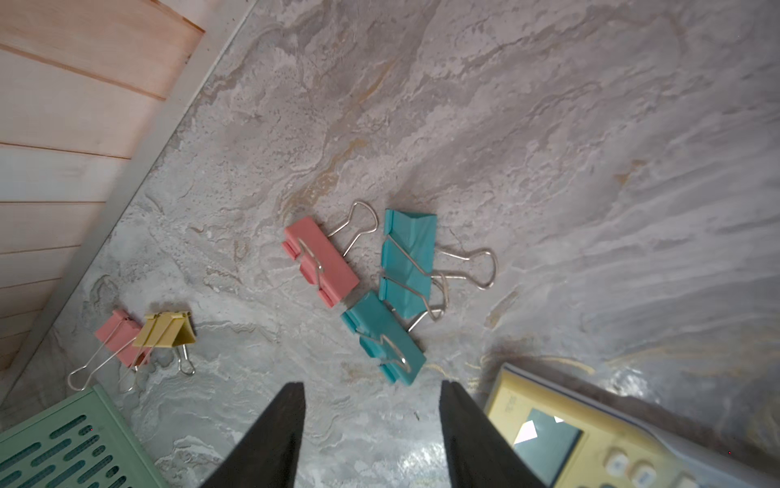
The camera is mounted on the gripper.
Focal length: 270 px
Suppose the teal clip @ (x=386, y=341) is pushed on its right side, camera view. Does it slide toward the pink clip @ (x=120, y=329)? yes
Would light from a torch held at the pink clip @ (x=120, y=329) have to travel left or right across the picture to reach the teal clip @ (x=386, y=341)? right
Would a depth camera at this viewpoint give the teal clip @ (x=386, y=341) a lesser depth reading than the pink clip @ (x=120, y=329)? yes
